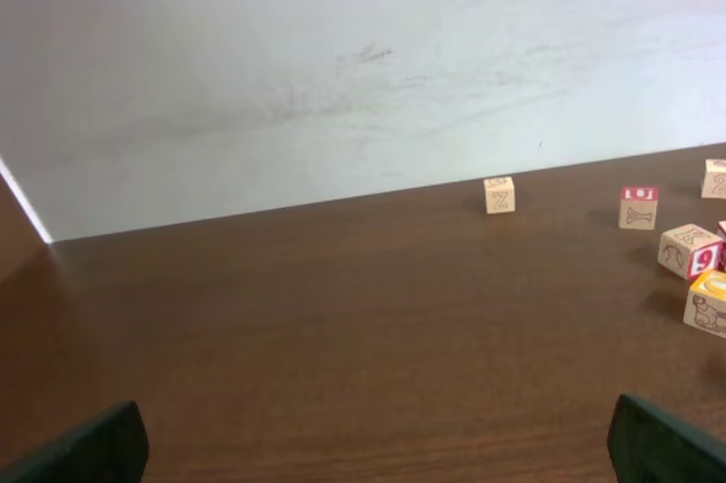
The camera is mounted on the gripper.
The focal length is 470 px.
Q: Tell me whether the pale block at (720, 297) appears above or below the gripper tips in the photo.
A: above
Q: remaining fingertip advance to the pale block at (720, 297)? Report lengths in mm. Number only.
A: 193
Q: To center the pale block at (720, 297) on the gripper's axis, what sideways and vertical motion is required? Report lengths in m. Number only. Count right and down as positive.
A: +0.223, +0.088
